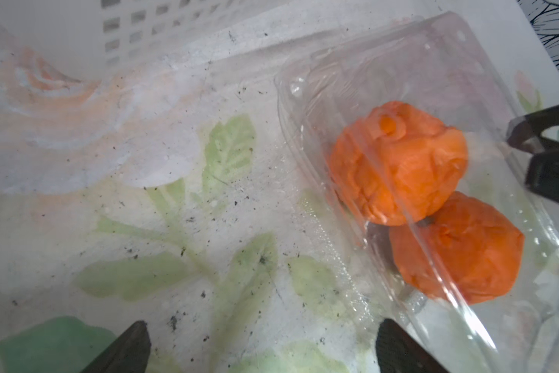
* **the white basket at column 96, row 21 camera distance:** 8.8 centimeters
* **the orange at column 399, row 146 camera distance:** 13.6 centimeters
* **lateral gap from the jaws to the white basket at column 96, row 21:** left: 5.9 centimeters
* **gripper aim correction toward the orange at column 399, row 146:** right: 7.1 centimeters, up: 4.7 centimeters
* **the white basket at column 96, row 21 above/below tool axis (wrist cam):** up: 9.7 centimeters
